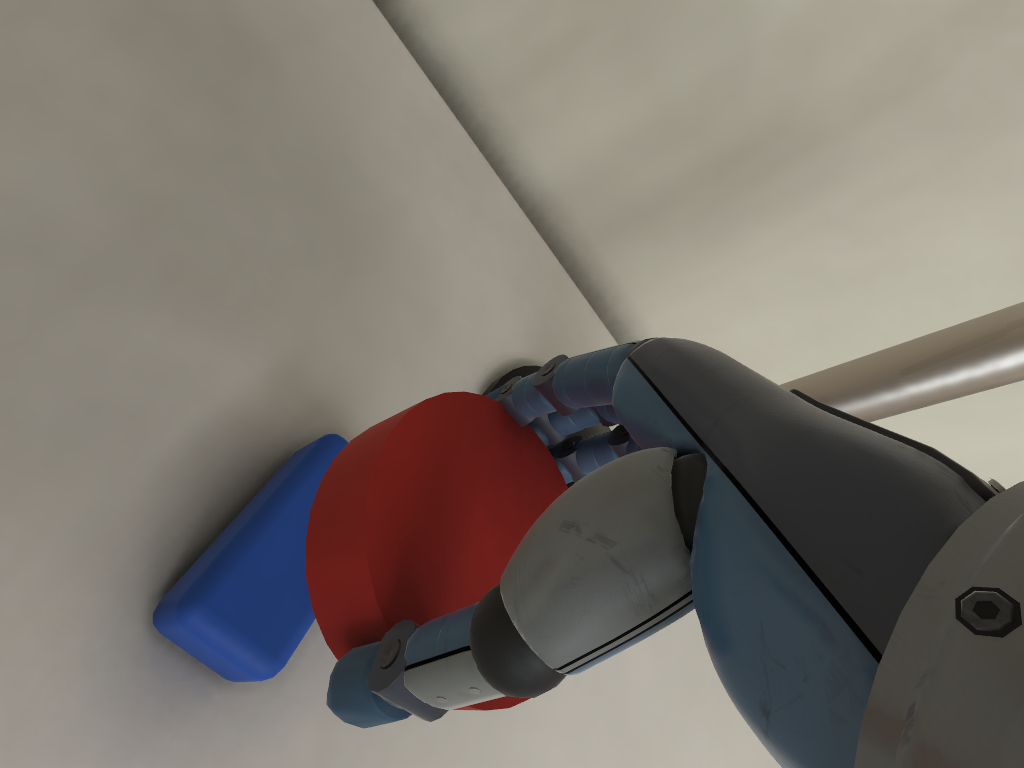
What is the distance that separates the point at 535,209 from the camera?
0.587m

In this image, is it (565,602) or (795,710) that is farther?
(565,602)

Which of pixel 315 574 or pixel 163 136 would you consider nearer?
pixel 315 574

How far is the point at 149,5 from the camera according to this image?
30.6cm

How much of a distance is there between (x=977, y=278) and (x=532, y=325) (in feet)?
1.341

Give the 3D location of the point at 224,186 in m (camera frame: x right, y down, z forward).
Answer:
(-0.163, -0.112, 0.300)

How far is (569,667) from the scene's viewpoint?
3.26 inches

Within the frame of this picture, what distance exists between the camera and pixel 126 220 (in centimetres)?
25.4

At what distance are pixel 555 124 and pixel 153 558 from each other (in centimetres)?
49.3

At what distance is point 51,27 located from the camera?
0.854 feet

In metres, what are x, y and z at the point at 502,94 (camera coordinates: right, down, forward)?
(-0.009, -0.289, 0.528)

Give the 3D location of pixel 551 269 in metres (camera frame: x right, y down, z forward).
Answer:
(0.041, -0.120, 0.555)

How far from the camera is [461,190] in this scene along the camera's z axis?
18.94 inches

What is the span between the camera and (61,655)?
0.607ft

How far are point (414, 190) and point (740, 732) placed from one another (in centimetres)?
57.6

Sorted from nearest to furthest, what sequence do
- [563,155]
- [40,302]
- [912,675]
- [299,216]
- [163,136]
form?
[912,675], [40,302], [163,136], [299,216], [563,155]

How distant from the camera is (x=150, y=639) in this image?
0.204 m

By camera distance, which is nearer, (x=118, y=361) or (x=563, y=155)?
(x=118, y=361)

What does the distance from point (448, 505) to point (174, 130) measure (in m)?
0.284

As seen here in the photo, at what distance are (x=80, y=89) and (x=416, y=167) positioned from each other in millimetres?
228

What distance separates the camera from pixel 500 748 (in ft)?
0.992

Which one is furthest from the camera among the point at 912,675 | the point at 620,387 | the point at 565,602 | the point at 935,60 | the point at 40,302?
the point at 935,60

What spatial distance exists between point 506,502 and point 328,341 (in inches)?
8.01
